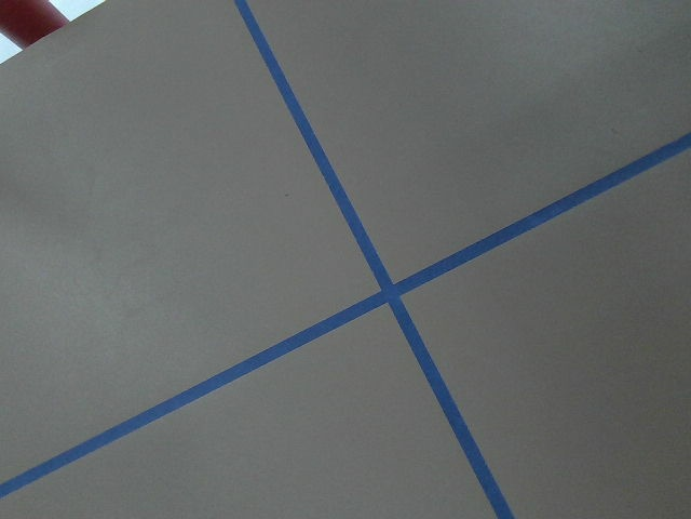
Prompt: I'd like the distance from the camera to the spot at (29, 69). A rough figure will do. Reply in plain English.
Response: About 20 inches from the camera.

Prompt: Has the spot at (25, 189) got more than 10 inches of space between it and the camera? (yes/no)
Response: yes

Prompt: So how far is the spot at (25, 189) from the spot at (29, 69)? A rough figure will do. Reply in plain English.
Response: They're about 5 inches apart.

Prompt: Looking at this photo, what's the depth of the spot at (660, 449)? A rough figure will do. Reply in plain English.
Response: 13 inches.

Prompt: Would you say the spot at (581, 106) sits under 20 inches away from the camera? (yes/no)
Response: yes

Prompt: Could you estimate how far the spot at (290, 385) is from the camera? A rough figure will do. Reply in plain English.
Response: It's 15 inches away.

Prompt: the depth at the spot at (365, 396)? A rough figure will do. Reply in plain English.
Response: 14 inches or so.

